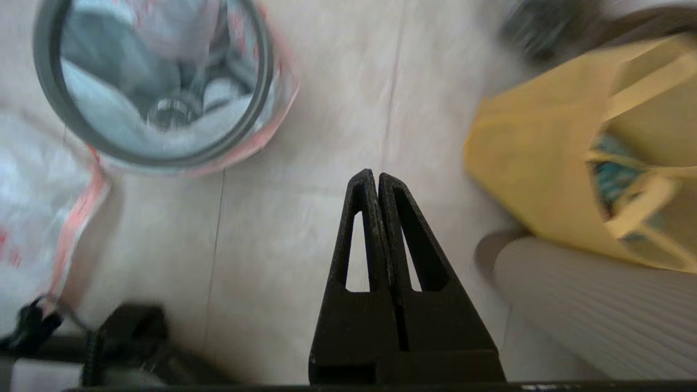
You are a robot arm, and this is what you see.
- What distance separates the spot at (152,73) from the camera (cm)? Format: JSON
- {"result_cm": 51.3}
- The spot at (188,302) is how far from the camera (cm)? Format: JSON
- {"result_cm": 68.4}
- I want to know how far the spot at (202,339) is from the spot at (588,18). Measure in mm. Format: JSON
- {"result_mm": 956}
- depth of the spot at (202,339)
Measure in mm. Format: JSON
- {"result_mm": 687}
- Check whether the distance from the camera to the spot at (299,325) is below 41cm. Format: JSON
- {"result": false}
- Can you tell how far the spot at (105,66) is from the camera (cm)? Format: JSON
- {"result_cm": 45.3}
